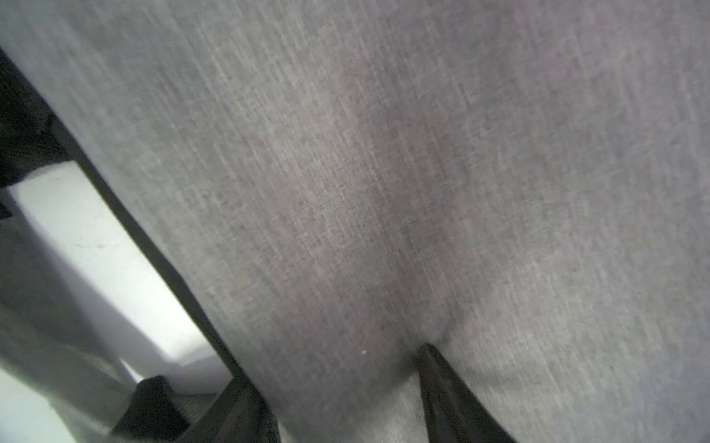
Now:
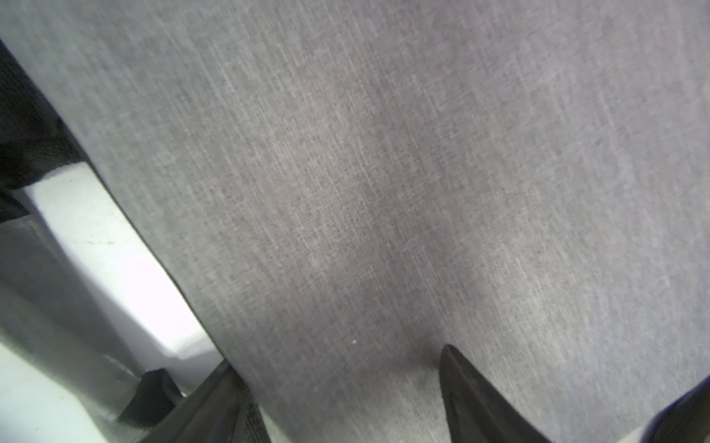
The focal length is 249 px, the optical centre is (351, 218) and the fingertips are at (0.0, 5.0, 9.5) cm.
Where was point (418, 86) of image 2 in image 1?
[445, 71]
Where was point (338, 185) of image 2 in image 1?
[344, 189]
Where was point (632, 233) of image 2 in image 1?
[703, 254]
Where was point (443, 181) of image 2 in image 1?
[467, 188]
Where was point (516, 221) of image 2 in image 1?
[553, 235]
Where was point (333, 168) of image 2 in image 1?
[339, 170]
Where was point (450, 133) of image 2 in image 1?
[481, 130]
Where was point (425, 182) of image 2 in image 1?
[445, 188]
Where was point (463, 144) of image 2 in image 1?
[496, 143]
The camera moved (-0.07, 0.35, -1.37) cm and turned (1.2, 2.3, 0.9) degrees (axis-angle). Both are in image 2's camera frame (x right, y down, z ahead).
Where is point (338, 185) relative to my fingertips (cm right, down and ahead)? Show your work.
Match in image 1: (344, 189)
Lens distortion: small
Corrected for the turn = (344, 189) rotated by (-1.2, -2.3, -0.9) degrees = (334, 194)
Parallax in y = 194 − 185 = 9 px, too small to triangulate
Depth ≈ 8.5 cm
Right of the camera = (x − centre x) × depth ÷ focal length = (338 − 351) × 8.5 ÷ 249 = -0.4 cm
Down from the camera = (y − centre y) × depth ÷ focal length = (185 − 218) × 8.5 ÷ 249 = -1.1 cm
Offset = (right, down, depth) − fingertips = (-0.4, -1.1, 8.5) − (0.0, 5.0, 9.5) = (-0.4, -6.1, -1.0) cm
Between the fingers? no
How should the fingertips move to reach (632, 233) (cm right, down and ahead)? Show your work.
Match in image 1: (703, 254)
Lens distortion: small
Corrected for the turn = (703, 254) rotated by (-1.2, -2.3, -0.9) degrees = (676, 252)
Parallax in x = 676 − 632 = 44 px
Pixels from centre = 676 − 351 = 325 px
Depth = (focal length × move right − pixels from centre × move ahead) ÷ parallax = (249 × (-0.07) − 325 × (-1.37)) ÷ 44 = (-17.43 − (-445.25)) ÷ 44 = 427.82 ÷ 44 = 9.7 cm
Right of the camera = (x − centre x) × depth ÷ focal length = (632 − 351) × 9.7 ÷ 249 = 10.9 cm
Down from the camera = (y − centre y) × depth ÷ focal length = (233 − 218) × 9.7 ÷ 249 = 0.6 cm
Offset = (right, down, depth) − fingertips = (10.9, 0.6, 9.7) − (0.0, 5.0, 9.5) = (10.9, -4.4, 0.2) cm
Between the fingers? no
